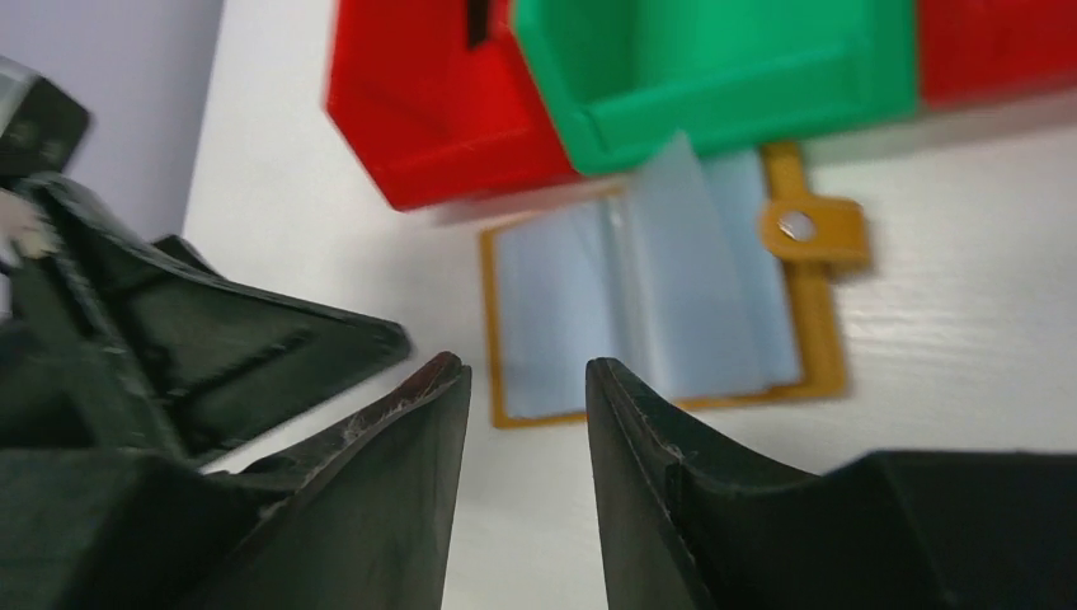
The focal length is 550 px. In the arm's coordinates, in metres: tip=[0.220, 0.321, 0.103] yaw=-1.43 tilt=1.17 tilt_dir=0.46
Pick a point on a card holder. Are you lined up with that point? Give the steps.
Card holder: at (640, 278)
Going straight down, the gripper lands at: (667, 384)
Gap right in the picture ≈ -0.011 m
Gap up in the picture ≈ 0.046 m
Picture right, in the arm's axes = (cos(yaw), sin(yaw)) = (cos(-1.43), sin(-1.43)) = (0.140, -0.990)
Picture up, in the arm's axes = (-sin(yaw), cos(yaw)) = (0.990, 0.140)
Move = gap right × picture right + gap up × picture up = -0.011 × (0.140, -0.990) + 0.046 × (0.990, 0.140) = (0.044, 0.017) m
Target = tip + move = (0.220, 0.321) + (0.044, 0.017) = (0.264, 0.338) m
Length of the move = √(0.044² + 0.017²) = 0.047 m
Lined up (within 0.02 m)? 0.047 ≥ 0.02, so no
